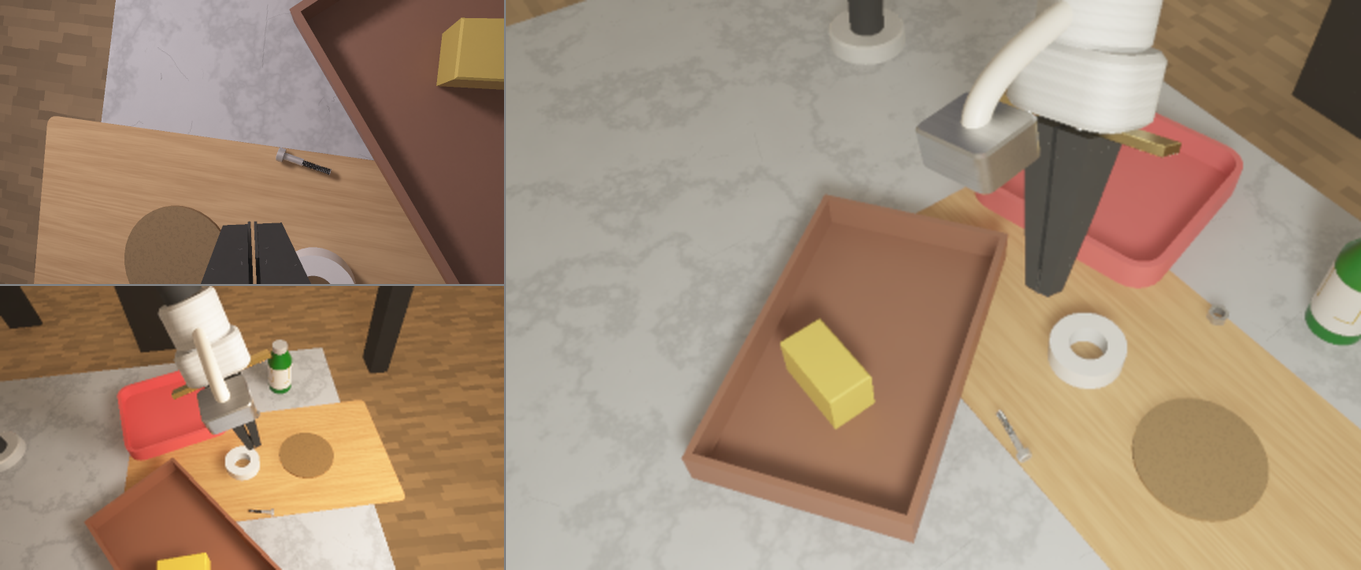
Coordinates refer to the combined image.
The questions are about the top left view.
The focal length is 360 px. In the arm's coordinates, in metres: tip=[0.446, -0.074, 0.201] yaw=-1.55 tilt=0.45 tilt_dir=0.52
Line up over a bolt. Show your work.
Bolt: pixel (299, 161)
Spot straight below the gripper: (301, 170)
Gap right in the picture ≈ 0.000 m
Gap up in the picture ≈ 0.008 m
Picture right, in the arm's axes = (cos(yaw), sin(yaw)) = (cos(-1.55), sin(-1.55)) = (0.021, -1.000)
Picture up, in the arm's axes = (-sin(yaw), cos(yaw)) = (1.000, 0.021)
Move = gap right × picture right + gap up × picture up = 0.000 × (0.021, -1.000) + 0.008 × (1.000, 0.021) = (0.008, 0.000) m
New position = tip + move = (0.446, -0.074) + (0.008, 0.000) = (0.454, -0.074) m
Length of the move = √(0.008² + 0.000²) = 0.008 m
Lined up already (within 0.02 m)? 0.008 < 0.02, so yes
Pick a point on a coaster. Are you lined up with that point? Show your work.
Coaster: pixel (170, 247)
Spot straight below the gripper: (301, 170)
Gap right in the picture ≈ -0.116 m
Gap up in the picture ≈ -0.067 m
Picture right, in the arm's axes = (cos(yaw), sin(yaw)) = (cos(-1.55), sin(-1.55)) = (0.021, -1.000)
Picture up, in the arm's axes = (-sin(yaw), cos(yaw)) = (1.000, 0.021)
Move = gap right × picture right + gap up × picture up = -0.116 × (0.021, -1.000) + (-0.067) × (1.000, 0.021) = (-0.069, 0.115) m
New position = tip + move = (0.446, -0.074) + (-0.069, 0.115) = (0.377, 0.041) m
Length of the move = √((-0.069)² + 0.115²) = 0.134 m
Lined up (within 0.02 m)? 0.134 ≥ 0.02, so no
